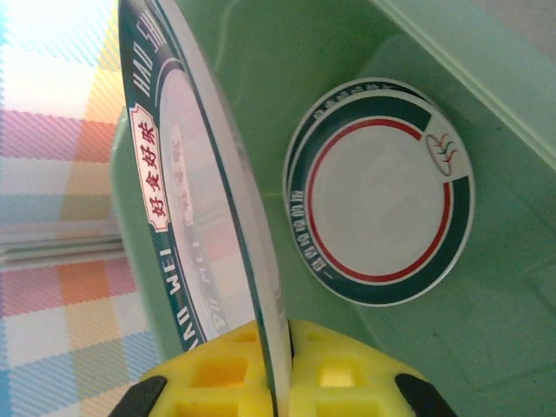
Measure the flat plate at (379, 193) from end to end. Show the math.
Physical size ~ 19.1 cm
Opposite edges: (352, 82), (408, 300)
Size in the image = sqrt((408 - 352)**2 + (300 - 82)**2) = 225 px
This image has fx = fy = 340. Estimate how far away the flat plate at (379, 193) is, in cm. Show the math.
Depth = focal length * physical size / size in the image = 340 * 19.1 / 225 = 28.9 cm
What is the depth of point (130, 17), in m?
0.125
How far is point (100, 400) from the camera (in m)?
0.595
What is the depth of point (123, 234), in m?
0.280
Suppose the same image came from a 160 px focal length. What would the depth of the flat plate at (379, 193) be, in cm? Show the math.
Depth = focal length * physical size / size in the image = 160 * 19.1 / 225 = 13.6 cm
